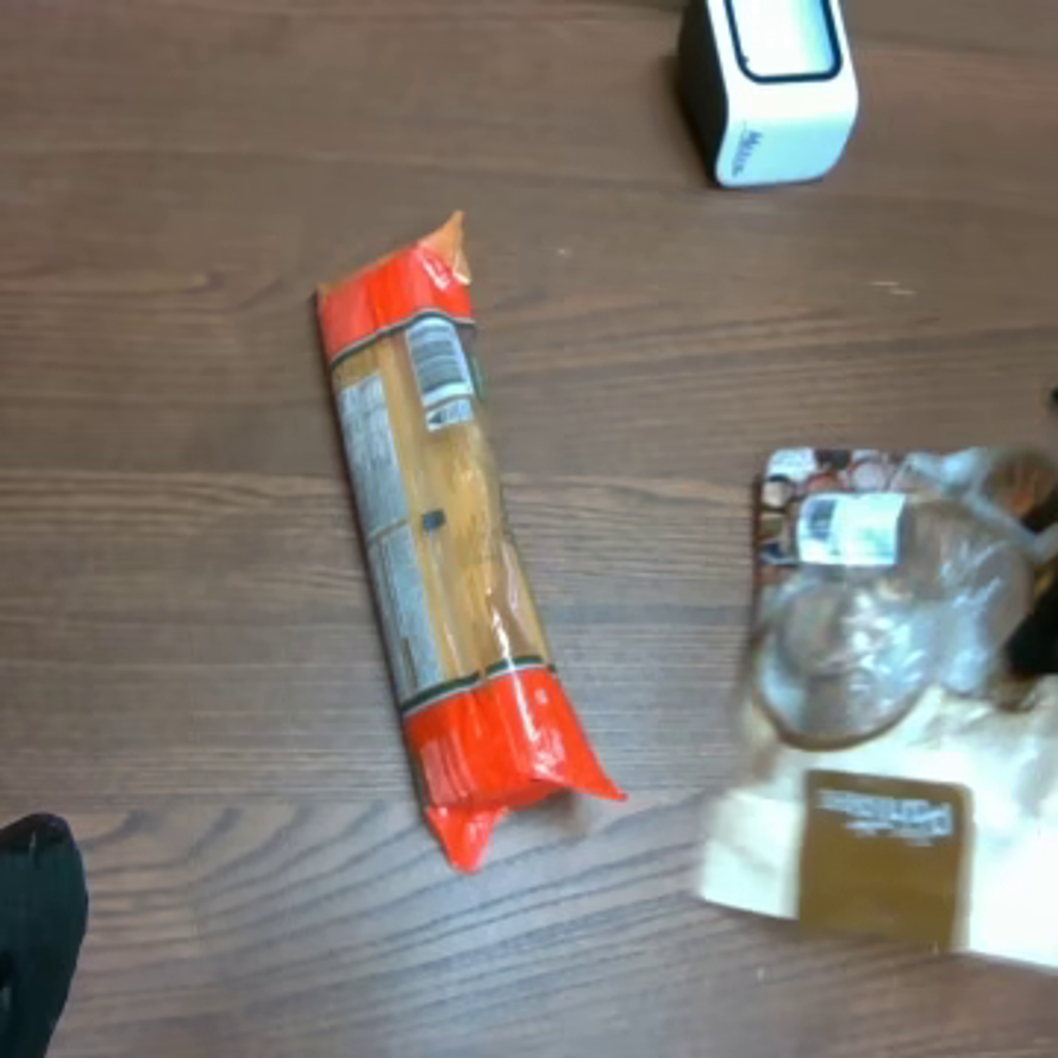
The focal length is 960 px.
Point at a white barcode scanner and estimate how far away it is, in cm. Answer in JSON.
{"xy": [762, 54], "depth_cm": 56.6}
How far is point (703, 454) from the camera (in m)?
0.525
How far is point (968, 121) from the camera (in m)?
0.680
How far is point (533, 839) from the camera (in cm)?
42.6
